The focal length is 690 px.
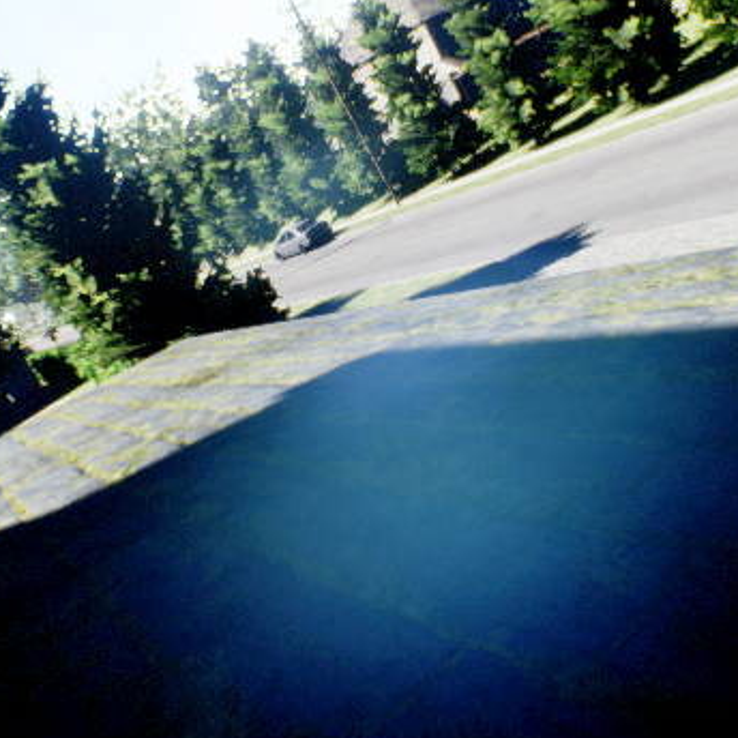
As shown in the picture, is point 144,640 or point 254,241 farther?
point 254,241

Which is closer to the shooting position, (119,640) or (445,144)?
(119,640)

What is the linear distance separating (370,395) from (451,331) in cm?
95

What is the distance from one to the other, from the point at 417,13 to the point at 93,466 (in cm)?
4193

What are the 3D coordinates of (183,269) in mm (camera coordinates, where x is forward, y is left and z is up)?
(14987, 4126, 2244)

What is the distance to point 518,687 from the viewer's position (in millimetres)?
1148

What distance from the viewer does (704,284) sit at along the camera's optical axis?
301 centimetres

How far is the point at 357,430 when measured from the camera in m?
2.73

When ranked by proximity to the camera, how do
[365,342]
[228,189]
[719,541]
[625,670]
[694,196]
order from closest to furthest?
1. [625,670]
2. [719,541]
3. [365,342]
4. [694,196]
5. [228,189]

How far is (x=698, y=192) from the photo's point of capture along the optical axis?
45.6 feet

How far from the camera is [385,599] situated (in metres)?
1.52

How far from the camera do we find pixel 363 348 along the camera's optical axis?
14.4 ft

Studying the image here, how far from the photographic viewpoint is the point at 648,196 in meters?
15.4

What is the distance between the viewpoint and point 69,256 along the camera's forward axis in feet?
48.8

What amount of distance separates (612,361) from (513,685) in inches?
60.3

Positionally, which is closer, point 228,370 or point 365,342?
point 365,342

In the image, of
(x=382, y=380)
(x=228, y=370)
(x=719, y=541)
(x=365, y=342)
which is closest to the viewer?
(x=719, y=541)

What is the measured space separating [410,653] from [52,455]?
12.7ft

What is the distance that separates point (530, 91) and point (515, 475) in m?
30.0

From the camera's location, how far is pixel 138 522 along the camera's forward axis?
8.48 feet

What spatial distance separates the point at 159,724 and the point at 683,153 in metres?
18.9

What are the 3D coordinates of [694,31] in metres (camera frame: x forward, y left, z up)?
(30.86, -15.50, 16.05)

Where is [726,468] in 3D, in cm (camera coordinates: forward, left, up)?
(153, -75, -20)
